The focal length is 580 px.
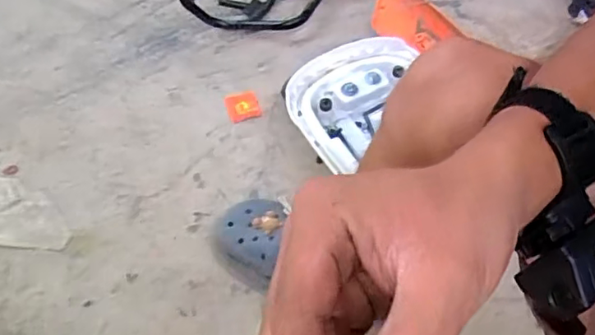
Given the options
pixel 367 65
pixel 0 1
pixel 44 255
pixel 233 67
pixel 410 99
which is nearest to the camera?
pixel 410 99

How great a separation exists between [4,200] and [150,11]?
524 millimetres

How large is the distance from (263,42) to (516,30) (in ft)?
1.654

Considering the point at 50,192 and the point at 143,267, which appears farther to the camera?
the point at 50,192

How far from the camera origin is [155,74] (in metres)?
1.094

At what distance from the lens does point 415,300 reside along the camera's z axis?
0.578 feet

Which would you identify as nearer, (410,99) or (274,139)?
(410,99)

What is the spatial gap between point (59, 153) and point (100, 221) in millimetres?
160

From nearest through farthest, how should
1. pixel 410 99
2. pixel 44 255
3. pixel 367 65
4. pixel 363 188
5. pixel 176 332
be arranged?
pixel 363 188
pixel 410 99
pixel 176 332
pixel 44 255
pixel 367 65

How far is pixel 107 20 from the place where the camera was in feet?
3.932

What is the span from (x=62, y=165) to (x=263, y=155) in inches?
11.70

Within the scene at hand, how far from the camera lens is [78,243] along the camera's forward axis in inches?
33.36

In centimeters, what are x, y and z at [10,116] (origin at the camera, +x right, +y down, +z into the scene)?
(-46.4, -9.0, 104.3)

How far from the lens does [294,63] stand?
3.515ft

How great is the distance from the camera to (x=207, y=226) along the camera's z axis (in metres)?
0.842

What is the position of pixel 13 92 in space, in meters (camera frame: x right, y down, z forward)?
(-0.481, -0.135, 1.089)

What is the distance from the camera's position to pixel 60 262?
82.9cm

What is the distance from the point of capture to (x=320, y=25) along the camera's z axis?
116.6 centimetres

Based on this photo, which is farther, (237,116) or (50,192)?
(237,116)

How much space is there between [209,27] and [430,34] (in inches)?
16.87

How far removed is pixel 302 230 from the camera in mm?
195

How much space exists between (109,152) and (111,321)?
29.9 centimetres

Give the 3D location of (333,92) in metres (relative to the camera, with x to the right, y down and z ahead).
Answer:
(0.061, -0.121, 0.930)
